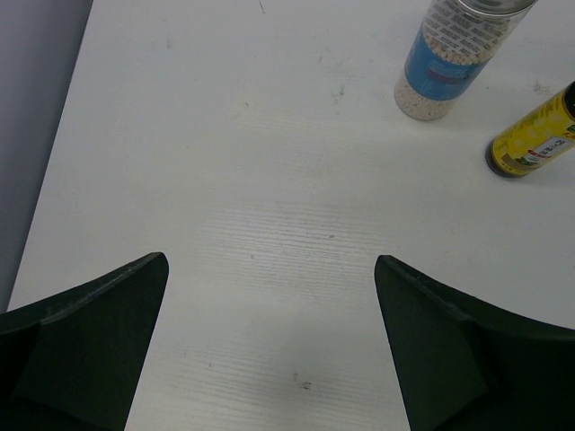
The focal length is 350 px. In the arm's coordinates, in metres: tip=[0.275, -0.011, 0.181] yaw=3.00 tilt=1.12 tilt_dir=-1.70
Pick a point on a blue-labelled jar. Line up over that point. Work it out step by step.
Blue-labelled jar: pixel (462, 33)
Where the gripper would land: (285, 285)
Offset right in the image: about 0.120 m
Offset up in the image: about 0.155 m
Image right, in the arm's axes = (cos(yaw), sin(yaw)) = (cos(3.00), sin(3.00)) = (-0.990, 0.141)
Image up, in the arm's axes = (-sin(yaw), cos(yaw)) = (-0.141, -0.990)
Move = offset right * image right + offset up * image up = 0.120 * (-0.990, 0.141) + 0.155 * (-0.141, -0.990) = (-0.141, -0.137) m
New position = tip + move = (0.275, -0.011) + (-0.141, -0.137) = (0.134, -0.148) m
Length of the move = sqrt((-0.141)^2 + (-0.137)^2) = 0.197 m
Lined up to begin with (within 0.02 m)? 0.197 >= 0.02, so no
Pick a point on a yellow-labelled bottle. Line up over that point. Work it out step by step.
Yellow-labelled bottle: pixel (544, 135)
Where the gripper would land: (285, 285)
Offset right in the image: about 0.190 m
Offset up in the image: about 0.101 m
Image right, in the arm's axes = (cos(yaw), sin(yaw)) = (cos(3.00), sin(3.00)) = (-0.990, 0.141)
Image up, in the arm's axes = (-sin(yaw), cos(yaw)) = (-0.141, -0.990)
Move = offset right * image right + offset up * image up = 0.190 * (-0.990, 0.141) + 0.101 * (-0.141, -0.990) = (-0.202, -0.073) m
New position = tip + move = (0.275, -0.011) + (-0.202, -0.073) = (0.073, -0.084) m
Length of the move = sqrt((-0.202)^2 + (-0.073)^2) = 0.215 m
Lined up to begin with (within 0.02 m)? 0.215 >= 0.02, so no
